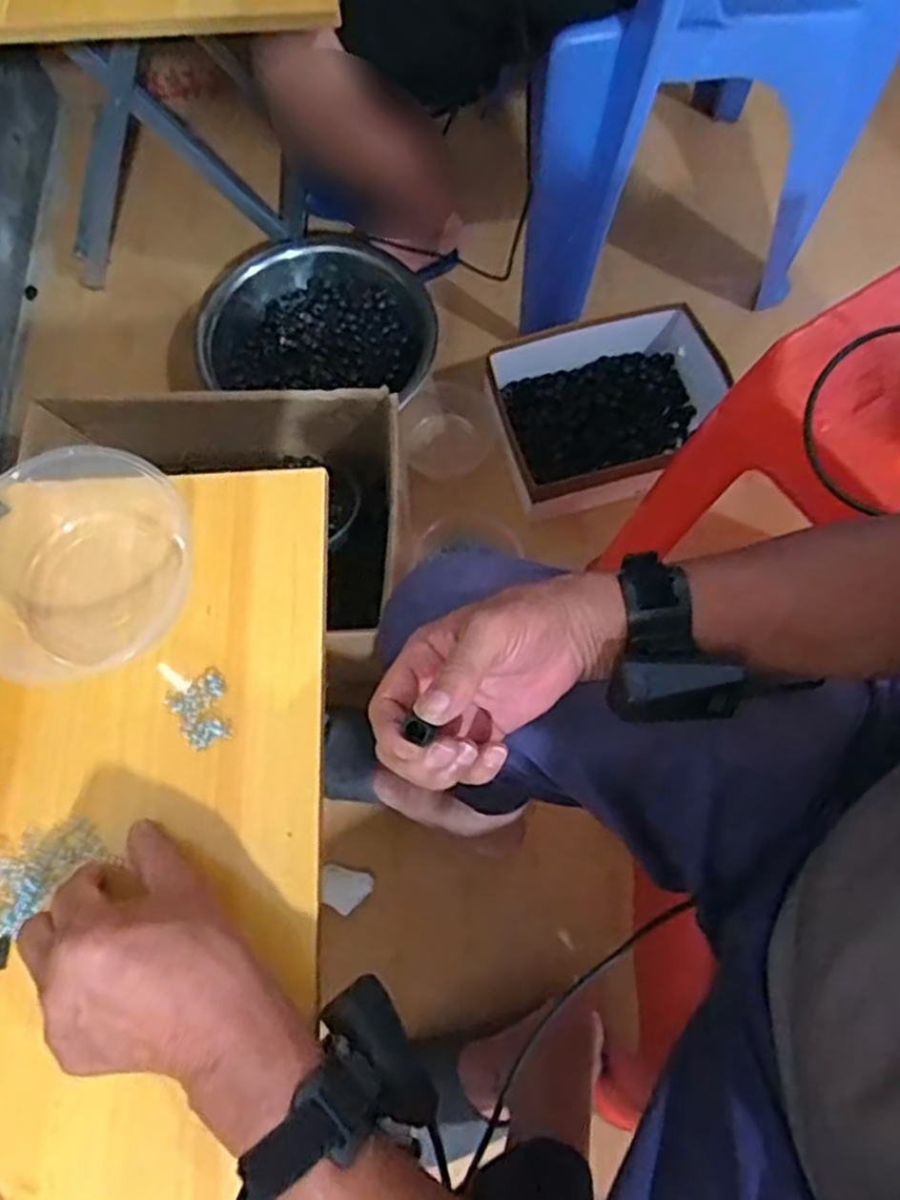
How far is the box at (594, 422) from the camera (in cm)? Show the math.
Opposite edges: (505, 436), (732, 377)
Actual span ≈ 31.5 cm
Span in pixels = √((732 - 505)² + (436 - 377)²) = 235 px
Focal length ≈ 750 px
Distance = focal length · actual span / span in pixels = 750 · 31.5 / 235 = 100.5 cm
